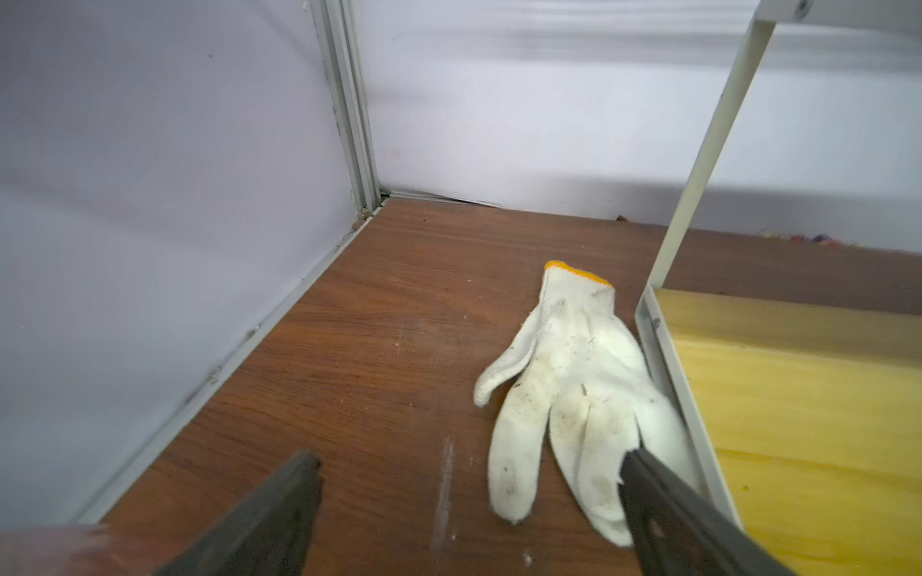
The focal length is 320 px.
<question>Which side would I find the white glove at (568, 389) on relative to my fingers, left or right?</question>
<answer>right</answer>
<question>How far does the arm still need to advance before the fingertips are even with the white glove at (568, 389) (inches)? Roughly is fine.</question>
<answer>4</answer>
